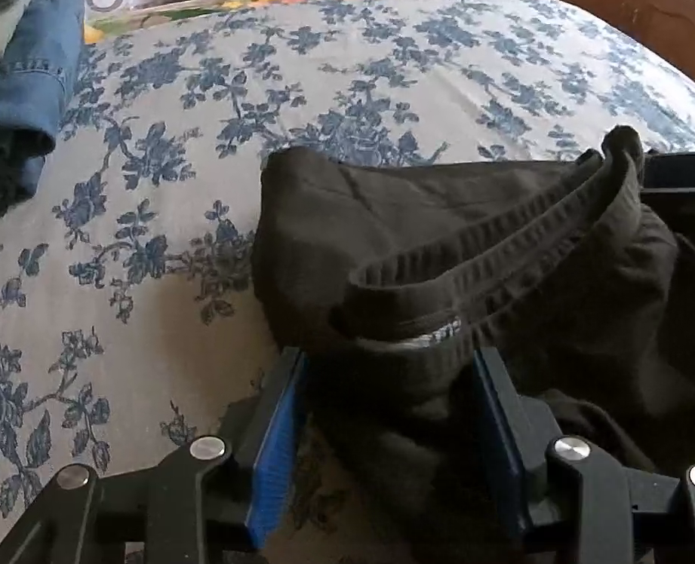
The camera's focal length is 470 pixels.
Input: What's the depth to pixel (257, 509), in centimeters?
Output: 7.2 centimeters or so.
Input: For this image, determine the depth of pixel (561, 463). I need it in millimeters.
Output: Roughly 70 millimeters from the viewpoint.
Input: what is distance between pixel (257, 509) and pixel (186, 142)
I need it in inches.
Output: 7.4 inches
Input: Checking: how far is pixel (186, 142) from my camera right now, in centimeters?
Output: About 21.4 centimeters from the camera.
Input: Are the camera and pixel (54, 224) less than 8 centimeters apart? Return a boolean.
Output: False
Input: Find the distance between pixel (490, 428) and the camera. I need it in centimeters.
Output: The camera is 9.1 centimeters from pixel (490, 428).
